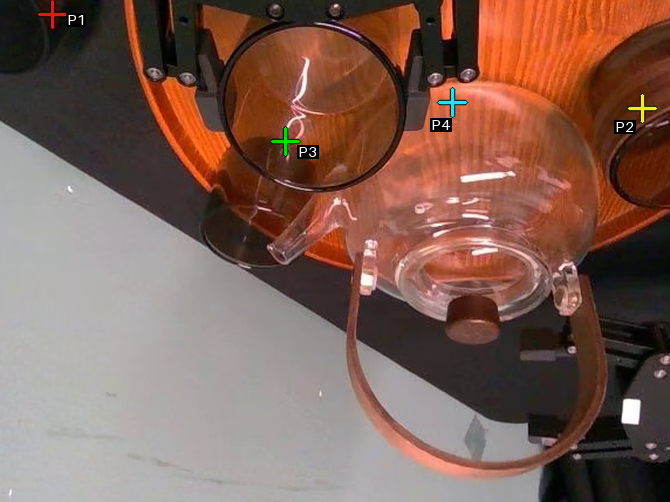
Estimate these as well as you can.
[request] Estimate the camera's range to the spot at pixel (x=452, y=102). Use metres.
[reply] roughly 0.234 metres
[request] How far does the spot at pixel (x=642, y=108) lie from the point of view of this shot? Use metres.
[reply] roughly 0.197 metres
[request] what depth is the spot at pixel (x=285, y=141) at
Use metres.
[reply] roughly 0.199 metres
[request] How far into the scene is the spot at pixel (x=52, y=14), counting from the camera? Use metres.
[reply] roughly 0.188 metres
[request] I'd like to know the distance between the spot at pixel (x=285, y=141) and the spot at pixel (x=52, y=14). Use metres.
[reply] roughly 0.108 metres
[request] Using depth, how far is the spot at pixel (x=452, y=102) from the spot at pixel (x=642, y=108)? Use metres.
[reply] roughly 0.082 metres
